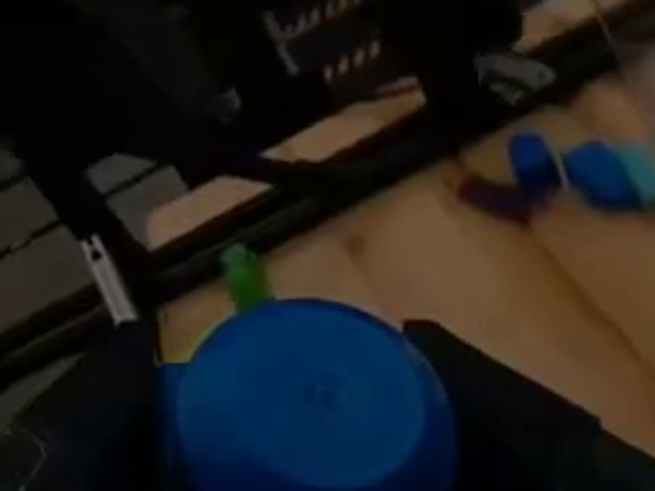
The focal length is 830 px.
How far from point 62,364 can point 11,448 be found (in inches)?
32.27

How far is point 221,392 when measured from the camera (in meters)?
0.081

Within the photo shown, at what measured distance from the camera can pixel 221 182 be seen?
937 millimetres

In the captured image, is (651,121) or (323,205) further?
(323,205)

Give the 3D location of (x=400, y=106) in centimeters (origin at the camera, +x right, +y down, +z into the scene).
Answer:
(7.2, -14.5, 88.1)

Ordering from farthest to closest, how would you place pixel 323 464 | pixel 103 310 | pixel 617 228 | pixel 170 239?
pixel 170 239, pixel 103 310, pixel 617 228, pixel 323 464

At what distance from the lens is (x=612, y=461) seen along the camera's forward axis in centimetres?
7.4

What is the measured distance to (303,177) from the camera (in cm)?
80.1

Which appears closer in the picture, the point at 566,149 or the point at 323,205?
the point at 566,149

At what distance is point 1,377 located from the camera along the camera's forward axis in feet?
2.734

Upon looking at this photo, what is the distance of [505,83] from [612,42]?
0.107 m

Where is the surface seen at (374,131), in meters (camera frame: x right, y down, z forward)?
(0.045, -0.116, 0.862)

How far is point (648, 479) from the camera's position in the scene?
71 mm

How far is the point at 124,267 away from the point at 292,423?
0.738 m

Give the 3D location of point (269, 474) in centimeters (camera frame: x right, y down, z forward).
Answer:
(-0.5, 2.0, 7.5)

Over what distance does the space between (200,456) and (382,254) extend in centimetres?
68.2

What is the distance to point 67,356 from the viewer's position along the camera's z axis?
840mm

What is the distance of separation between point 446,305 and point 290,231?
20.8 cm

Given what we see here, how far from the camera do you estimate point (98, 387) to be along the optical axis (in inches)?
3.22

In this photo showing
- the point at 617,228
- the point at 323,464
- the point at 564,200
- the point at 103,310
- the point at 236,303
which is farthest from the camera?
the point at 103,310

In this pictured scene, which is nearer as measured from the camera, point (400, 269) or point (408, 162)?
point (400, 269)

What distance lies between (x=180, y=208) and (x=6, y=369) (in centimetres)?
25.8

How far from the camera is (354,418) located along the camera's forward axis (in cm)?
8.0
